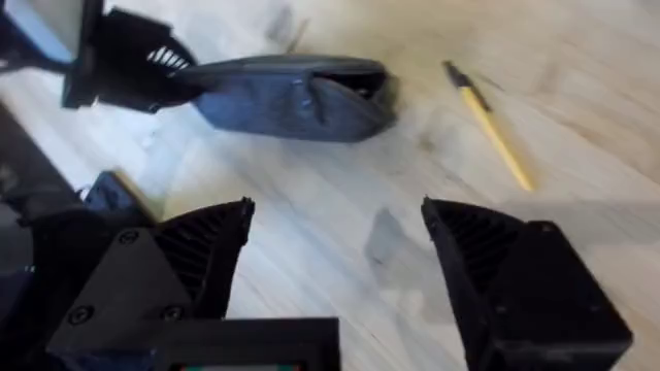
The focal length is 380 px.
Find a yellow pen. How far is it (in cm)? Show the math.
Position in the image: (490, 127)
Endpoints: (449, 62), (532, 188)
Span in the image = sqrt((532 - 449)^2 + (188 - 62)^2) = 151 px
Real span: about 14.5 cm
Distance from the camera = focal length * real span / span in the image = 380 * 14.5 / 151 = 36.5 cm
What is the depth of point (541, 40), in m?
0.351
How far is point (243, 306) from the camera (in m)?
0.454
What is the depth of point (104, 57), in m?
0.318
